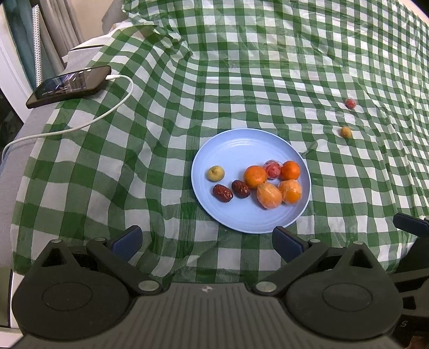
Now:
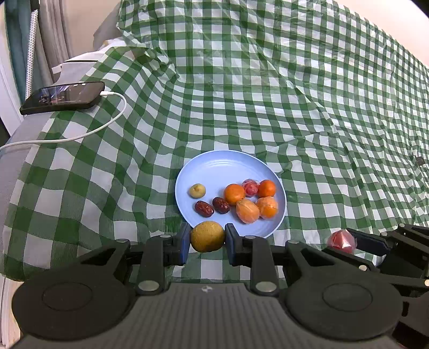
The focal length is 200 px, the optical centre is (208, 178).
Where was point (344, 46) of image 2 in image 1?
[366, 19]
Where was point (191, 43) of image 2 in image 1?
[202, 20]
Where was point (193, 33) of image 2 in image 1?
[203, 9]
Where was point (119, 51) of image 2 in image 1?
[127, 33]
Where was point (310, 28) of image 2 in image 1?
[329, 0]
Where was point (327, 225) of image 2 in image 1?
[353, 212]
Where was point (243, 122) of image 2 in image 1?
[261, 96]
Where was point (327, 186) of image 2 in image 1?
[354, 168]
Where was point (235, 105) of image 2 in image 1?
[252, 79]
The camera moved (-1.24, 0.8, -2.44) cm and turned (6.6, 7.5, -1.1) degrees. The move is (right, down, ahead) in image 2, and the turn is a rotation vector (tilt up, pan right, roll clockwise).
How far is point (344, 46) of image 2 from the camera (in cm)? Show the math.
Match in image 1: (366, 19)
Lens distortion: too large to triangulate
Depth by eye ≈ 49.4 cm
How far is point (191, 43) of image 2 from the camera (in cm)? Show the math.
Match in image 1: (202, 20)
Lens distortion: too large to triangulate
Depth by eye ≈ 51.1 cm
